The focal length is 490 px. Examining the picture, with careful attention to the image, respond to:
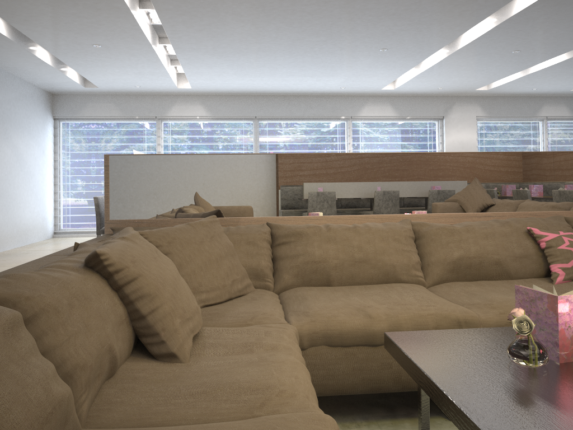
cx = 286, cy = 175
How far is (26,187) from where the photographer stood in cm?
754

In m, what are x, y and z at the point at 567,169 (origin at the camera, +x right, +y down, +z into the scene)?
(1.51, -0.03, 2.66)

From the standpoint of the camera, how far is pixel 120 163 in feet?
7.99

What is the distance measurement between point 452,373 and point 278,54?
18.0 feet

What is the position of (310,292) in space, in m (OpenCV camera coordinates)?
(0.10, 0.48, 2.03)

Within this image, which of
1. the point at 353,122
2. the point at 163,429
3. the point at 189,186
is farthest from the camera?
the point at 353,122

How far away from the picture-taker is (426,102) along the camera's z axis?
30.5ft

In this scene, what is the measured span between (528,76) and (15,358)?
8342 millimetres

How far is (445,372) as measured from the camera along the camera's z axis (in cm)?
113

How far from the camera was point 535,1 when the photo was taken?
4.54m

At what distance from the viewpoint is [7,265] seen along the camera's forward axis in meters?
5.53

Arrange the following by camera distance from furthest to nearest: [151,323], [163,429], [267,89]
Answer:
[267,89] → [151,323] → [163,429]

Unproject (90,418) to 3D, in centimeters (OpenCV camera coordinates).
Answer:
(-39, 48, 98)

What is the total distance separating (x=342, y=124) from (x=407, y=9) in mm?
4658

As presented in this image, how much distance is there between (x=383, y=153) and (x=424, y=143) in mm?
7231

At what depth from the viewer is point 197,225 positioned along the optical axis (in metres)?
2.03

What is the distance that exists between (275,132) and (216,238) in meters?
7.23

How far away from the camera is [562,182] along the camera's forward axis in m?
2.66

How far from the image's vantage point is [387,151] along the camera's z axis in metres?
9.38

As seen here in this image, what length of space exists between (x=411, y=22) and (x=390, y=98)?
421 centimetres

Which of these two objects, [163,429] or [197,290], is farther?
[197,290]

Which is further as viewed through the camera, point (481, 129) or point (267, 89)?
point (481, 129)
